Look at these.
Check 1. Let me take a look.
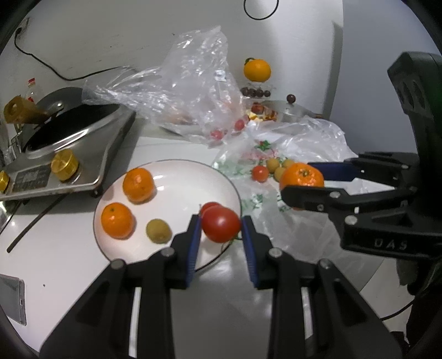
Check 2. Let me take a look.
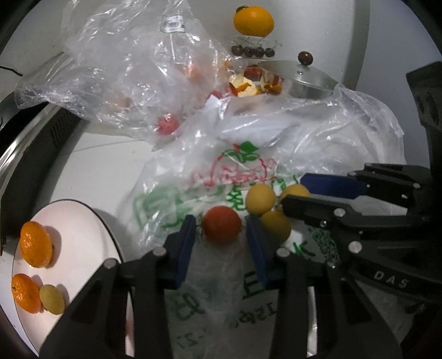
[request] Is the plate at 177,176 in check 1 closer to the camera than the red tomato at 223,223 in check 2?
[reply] No
